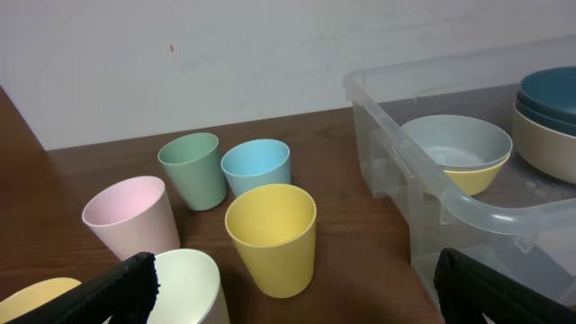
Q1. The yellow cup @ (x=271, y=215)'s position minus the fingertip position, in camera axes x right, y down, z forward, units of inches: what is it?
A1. [-0.7, 0.7, 7.5]

